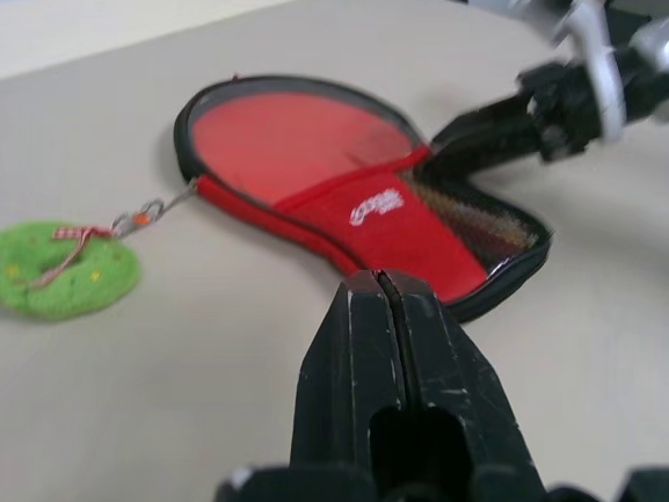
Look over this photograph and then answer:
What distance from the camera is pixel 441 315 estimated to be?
2.88 inches

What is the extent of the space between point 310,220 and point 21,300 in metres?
0.146

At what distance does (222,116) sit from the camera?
1.133 ft

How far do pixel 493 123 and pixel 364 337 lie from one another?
0.260 meters

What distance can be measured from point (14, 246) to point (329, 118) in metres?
0.234

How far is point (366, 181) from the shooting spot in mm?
297

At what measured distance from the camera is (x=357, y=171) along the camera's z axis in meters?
0.306

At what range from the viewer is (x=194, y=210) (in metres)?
0.275

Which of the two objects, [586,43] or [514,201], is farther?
[514,201]

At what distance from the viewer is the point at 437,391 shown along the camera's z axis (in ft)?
0.198

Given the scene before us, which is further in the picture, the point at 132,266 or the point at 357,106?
the point at 357,106

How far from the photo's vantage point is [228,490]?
48mm

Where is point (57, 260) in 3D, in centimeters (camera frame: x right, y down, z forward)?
(-13.6, 0.5, 22.5)

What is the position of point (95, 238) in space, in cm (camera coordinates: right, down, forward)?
(-12.5, -0.7, 23.9)

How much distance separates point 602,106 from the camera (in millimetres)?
258

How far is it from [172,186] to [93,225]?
0.183ft

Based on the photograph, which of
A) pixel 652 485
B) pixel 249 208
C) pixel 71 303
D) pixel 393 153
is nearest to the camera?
pixel 652 485

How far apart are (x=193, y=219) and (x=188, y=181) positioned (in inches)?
1.38

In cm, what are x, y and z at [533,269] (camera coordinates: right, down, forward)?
(11.7, 1.1, 26.6)

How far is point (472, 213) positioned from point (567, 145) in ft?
0.238

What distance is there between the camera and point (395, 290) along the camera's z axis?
0.079 metres

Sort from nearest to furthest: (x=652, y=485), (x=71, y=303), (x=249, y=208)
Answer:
1. (x=652, y=485)
2. (x=71, y=303)
3. (x=249, y=208)

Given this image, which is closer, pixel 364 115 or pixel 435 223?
pixel 435 223
